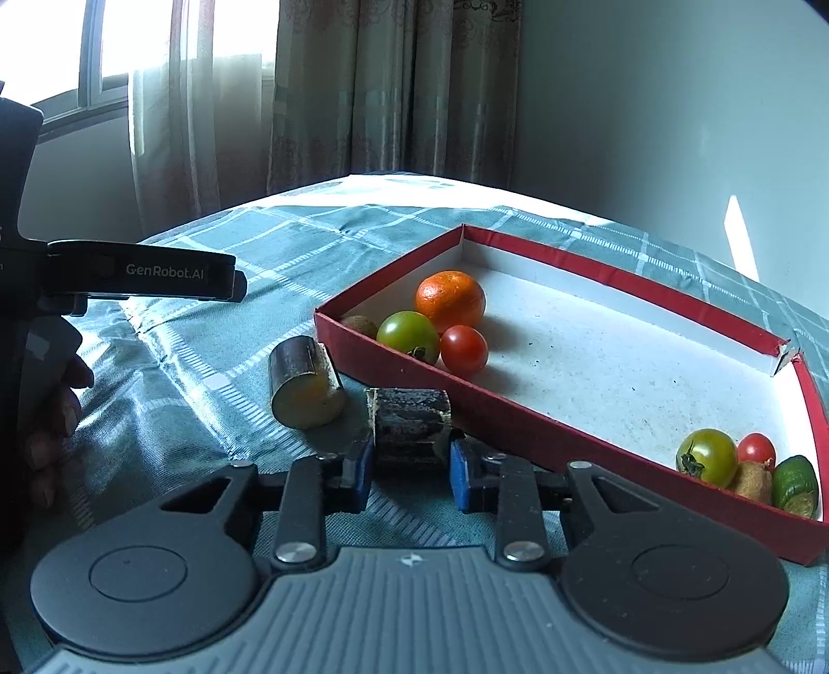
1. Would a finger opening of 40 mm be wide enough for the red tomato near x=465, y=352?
yes
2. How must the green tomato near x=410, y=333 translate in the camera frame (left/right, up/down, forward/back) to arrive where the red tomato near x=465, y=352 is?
right: 28 mm, down: 9 mm and forward: 7 mm
